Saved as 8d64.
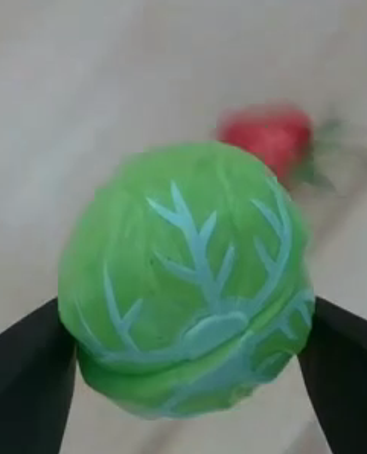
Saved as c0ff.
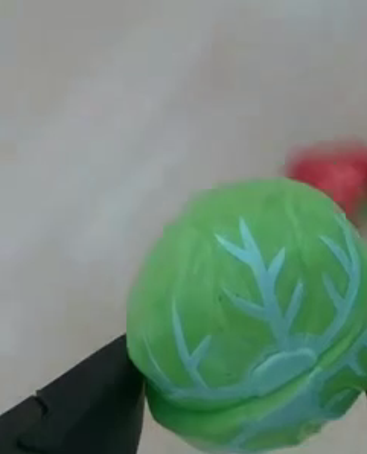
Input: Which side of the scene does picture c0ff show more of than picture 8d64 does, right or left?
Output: left
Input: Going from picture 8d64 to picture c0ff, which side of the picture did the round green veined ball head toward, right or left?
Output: right
